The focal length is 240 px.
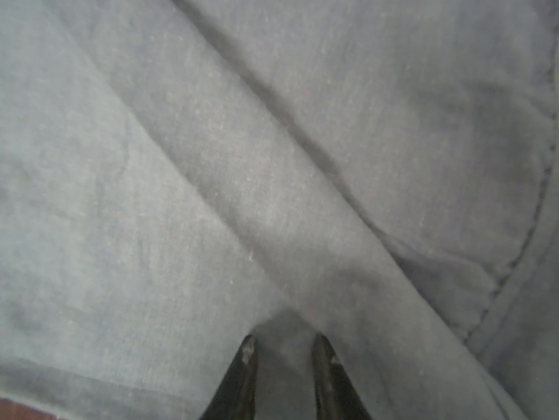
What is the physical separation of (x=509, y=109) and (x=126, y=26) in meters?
0.151

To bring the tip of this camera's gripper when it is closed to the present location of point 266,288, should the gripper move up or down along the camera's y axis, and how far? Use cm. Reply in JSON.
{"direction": "up", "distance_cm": 2.3}

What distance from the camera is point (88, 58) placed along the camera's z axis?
9.5cm

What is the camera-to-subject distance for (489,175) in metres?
0.091

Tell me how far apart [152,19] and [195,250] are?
0.085 meters

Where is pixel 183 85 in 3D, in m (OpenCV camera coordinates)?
(-0.037, -0.045, 0.092)

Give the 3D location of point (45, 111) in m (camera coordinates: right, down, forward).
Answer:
(-0.094, -0.037, 0.097)

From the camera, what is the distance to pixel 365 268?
0.290 feet

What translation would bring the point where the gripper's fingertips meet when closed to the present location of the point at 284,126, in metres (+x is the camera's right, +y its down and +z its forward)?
(0.002, -0.082, 0.001)

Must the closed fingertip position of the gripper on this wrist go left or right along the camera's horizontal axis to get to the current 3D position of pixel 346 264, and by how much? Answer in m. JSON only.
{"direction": "right", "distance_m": 0.025}

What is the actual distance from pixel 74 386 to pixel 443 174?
169mm

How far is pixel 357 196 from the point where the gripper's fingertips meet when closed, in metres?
0.065

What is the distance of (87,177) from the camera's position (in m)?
0.095

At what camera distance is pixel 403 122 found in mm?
94

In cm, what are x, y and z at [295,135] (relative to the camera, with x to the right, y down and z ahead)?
(0.7, -2.8, 9.6)

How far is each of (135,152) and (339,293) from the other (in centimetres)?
9.5

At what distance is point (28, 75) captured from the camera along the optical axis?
9.7cm

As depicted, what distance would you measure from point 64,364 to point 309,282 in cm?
10.4

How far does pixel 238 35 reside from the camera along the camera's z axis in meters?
0.096

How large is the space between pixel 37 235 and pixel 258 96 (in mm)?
101

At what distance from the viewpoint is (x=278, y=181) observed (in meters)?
0.090

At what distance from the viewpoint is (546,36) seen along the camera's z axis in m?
0.089
